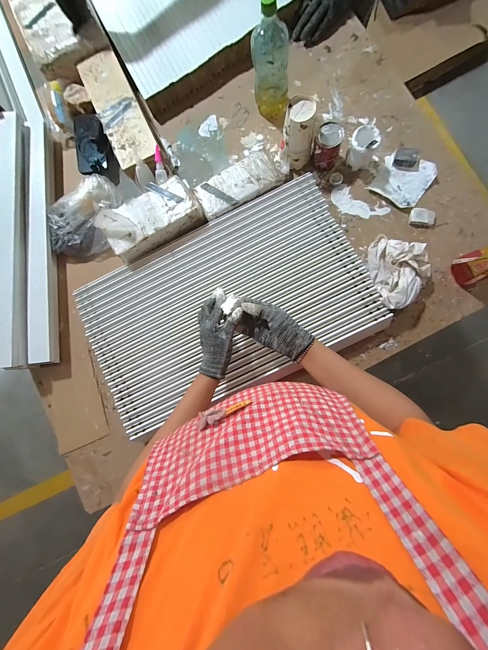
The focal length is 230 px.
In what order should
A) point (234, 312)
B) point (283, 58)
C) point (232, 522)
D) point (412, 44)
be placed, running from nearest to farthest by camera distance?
point (232, 522), point (234, 312), point (283, 58), point (412, 44)

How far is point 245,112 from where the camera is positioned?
2.147 ft

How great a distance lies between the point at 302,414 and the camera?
23.4cm

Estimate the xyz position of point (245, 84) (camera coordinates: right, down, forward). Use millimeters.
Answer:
(4, -689, 658)

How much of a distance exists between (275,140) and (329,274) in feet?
1.354

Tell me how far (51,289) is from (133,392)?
348 mm

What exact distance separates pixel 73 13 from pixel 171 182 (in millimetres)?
513

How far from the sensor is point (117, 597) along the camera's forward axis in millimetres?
152

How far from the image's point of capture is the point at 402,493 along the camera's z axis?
0.164 m

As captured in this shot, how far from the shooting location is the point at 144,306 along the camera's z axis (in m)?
0.579

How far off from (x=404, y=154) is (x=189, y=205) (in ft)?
1.786

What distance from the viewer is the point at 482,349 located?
54.20 inches

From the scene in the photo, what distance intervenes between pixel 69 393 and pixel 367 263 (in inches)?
32.63

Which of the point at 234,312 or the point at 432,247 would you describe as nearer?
the point at 234,312

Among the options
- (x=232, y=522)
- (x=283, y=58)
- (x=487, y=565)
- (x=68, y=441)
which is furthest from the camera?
(x=68, y=441)

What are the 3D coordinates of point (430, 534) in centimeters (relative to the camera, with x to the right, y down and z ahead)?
(11.5, 12.9, 14.1)

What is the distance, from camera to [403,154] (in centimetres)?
56.9

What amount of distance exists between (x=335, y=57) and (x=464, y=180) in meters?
0.481

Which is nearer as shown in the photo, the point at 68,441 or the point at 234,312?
the point at 234,312

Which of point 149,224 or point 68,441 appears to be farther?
point 68,441

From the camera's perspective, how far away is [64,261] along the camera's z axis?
642 mm

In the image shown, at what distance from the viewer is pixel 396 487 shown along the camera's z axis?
0.552 ft

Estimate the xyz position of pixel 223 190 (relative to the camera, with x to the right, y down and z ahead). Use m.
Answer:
(-0.051, -0.331, 0.565)
